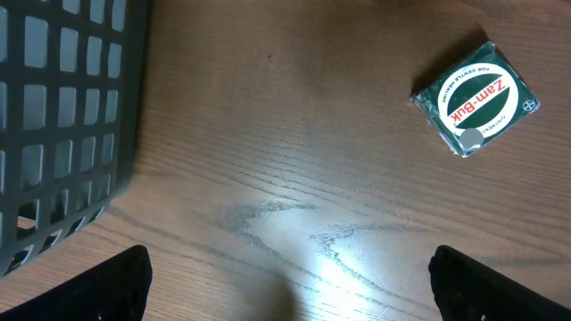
**Question:** Depth reading at the point at (306, 49) in millimetres? Leave out the unit.
**Answer:** 255

**Question:** Between the point at (97, 37) and the point at (98, 285), what's closest to the camera?
**Answer:** point at (98, 285)

**Question:** Please report the distance between the lens and the point at (546, 148). Report lengths in millimetres. Leave out the unit.
**Answer:** 236

**Question:** Check which of the point at (148, 131) and the point at (24, 293) is farther from the camera.
**Answer:** point at (24, 293)

